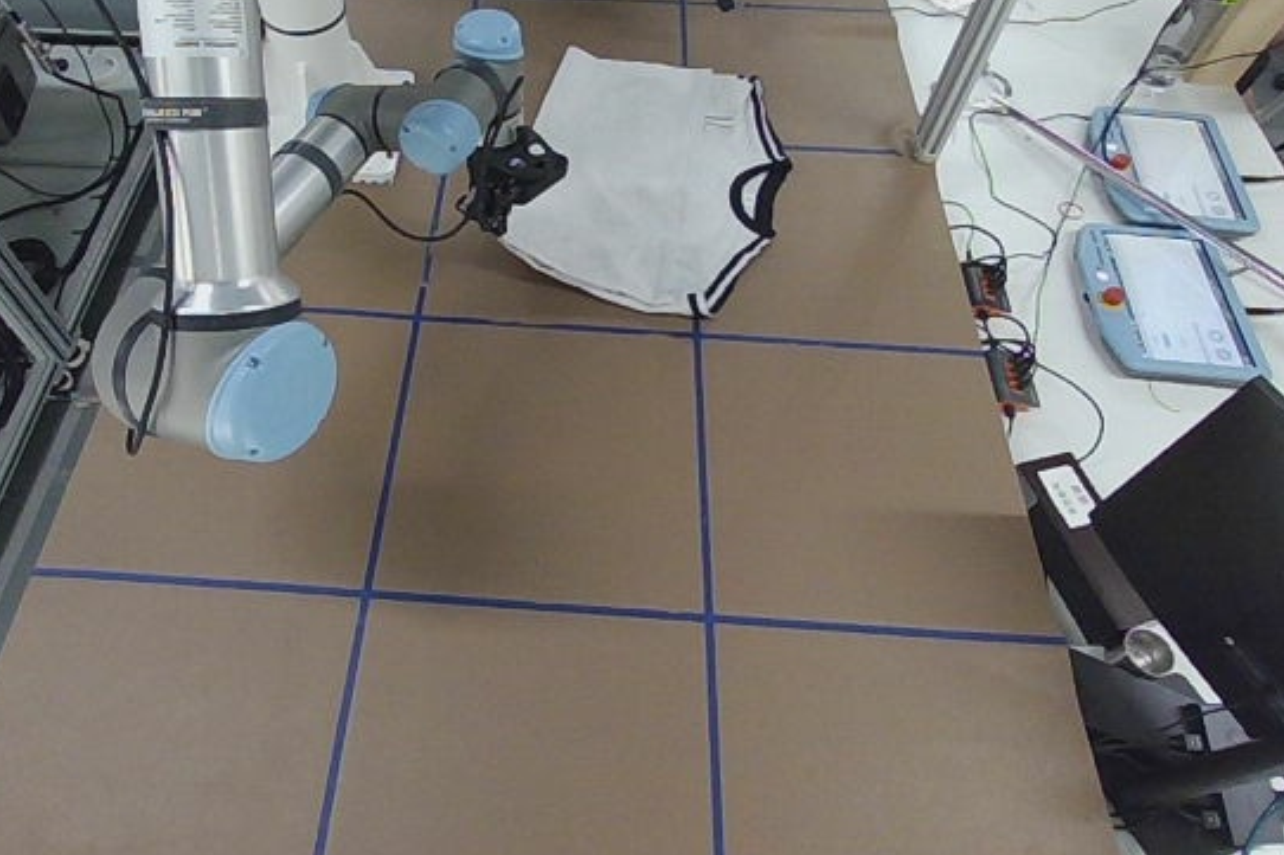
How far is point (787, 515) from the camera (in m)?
1.08
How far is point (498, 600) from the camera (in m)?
1.02
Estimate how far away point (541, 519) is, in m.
1.07
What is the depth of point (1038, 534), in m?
1.08
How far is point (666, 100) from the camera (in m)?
1.51
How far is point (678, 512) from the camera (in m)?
1.08
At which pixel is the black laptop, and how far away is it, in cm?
(1204, 534), 86.6 cm
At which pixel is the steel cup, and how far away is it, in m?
(1150, 647), 1.053 m
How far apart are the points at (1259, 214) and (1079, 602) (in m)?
0.88
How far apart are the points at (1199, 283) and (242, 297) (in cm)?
150.2
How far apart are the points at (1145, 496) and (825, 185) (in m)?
0.66
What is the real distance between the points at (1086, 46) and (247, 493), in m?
1.83
